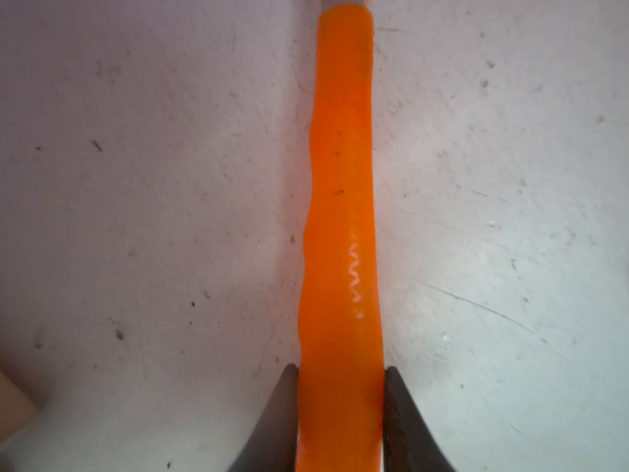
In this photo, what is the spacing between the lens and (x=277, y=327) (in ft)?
0.34

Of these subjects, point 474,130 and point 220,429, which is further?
point 220,429

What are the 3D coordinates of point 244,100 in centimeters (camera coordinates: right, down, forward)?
(-2.3, -4.3, 9.2)

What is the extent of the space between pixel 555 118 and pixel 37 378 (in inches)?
8.35

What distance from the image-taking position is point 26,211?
0.10 m

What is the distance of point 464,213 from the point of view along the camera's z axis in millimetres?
92

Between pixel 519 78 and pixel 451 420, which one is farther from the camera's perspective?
pixel 451 420

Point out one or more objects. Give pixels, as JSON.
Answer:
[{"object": "orange-handled sickle", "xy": [341, 244]}]

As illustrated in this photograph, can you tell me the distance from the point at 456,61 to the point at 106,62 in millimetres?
118

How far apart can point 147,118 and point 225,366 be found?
3.52 inches

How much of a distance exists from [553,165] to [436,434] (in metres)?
0.11

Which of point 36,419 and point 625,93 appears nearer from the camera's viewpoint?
point 625,93

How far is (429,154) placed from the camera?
9.0 cm

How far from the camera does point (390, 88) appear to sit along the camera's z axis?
0.09 metres

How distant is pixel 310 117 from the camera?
0.09 meters

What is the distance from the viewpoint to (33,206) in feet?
0.33

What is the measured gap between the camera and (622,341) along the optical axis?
9.4cm

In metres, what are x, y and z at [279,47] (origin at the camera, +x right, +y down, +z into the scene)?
(-0.011, -0.059, 0.089)
